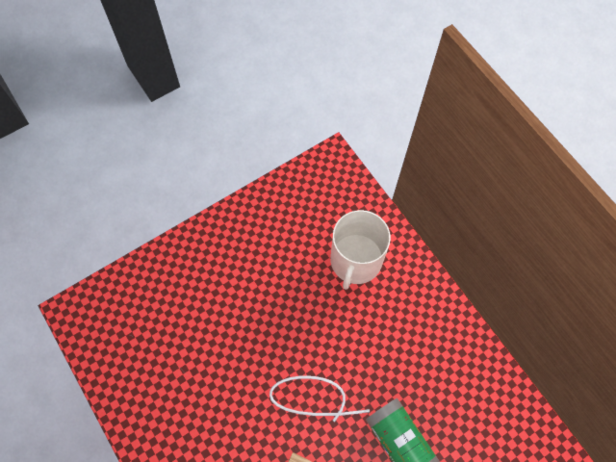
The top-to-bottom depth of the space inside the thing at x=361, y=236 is 10.4 centimeters.
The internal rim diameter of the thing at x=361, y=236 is 8.9 centimeters.
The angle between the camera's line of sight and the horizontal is 68 degrees.
